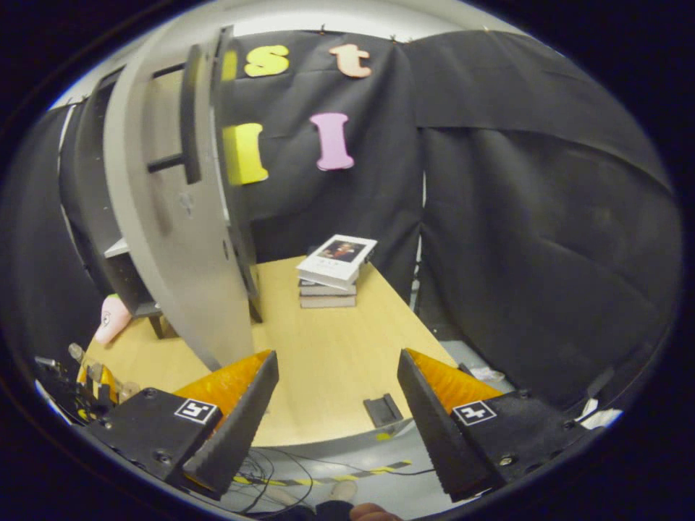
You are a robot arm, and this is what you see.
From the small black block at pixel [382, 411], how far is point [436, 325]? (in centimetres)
around 107.6 centimetres
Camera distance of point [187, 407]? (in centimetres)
around 5.7 centimetres
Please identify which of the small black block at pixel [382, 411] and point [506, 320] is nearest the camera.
the small black block at pixel [382, 411]
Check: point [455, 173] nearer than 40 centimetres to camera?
no
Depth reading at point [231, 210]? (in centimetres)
around 39.3 centimetres
